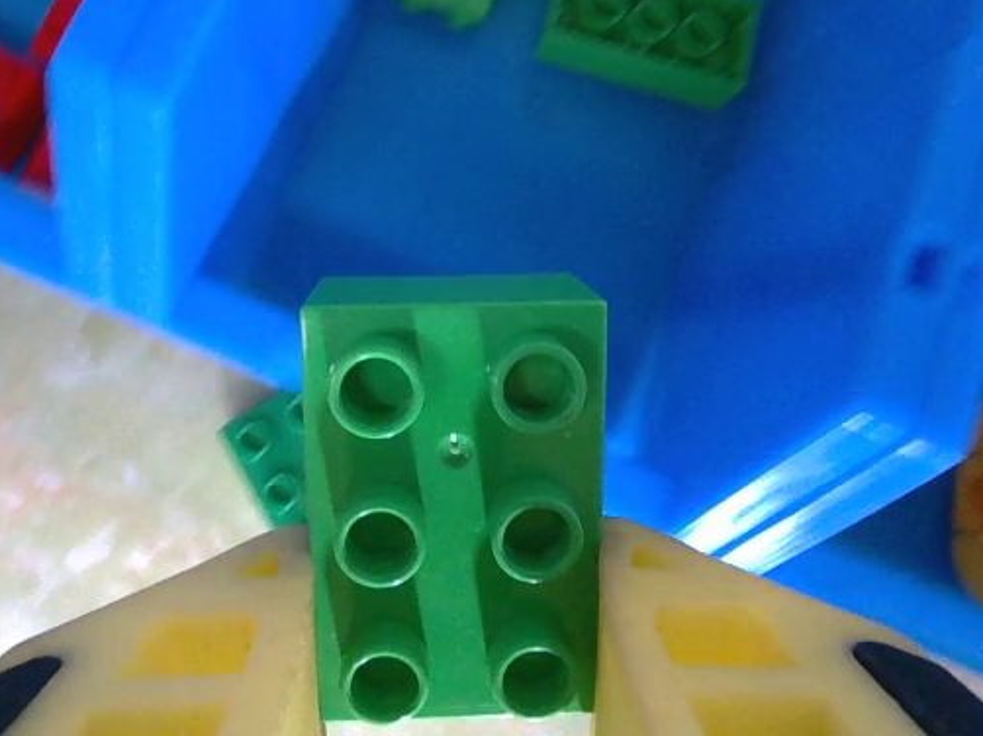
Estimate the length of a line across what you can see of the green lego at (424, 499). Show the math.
Real size: about 3.1 cm
Endpoints: (307, 501), (601, 496)
Apparent size = sqrt((601 - 307)^2 + (501 - 496)^2) = 294 px
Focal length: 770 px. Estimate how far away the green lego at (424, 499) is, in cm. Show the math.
Distance from the camera = focal length * real size / apparent size = 770 * 3.1 / 294 = 8.1 cm
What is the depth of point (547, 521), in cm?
8.0
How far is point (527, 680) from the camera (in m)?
0.081
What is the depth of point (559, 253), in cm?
24.6
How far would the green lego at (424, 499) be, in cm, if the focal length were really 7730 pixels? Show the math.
Distance from the camera = focal length * real size / apparent size = 7730 * 3.1 / 294 = 81.5 cm
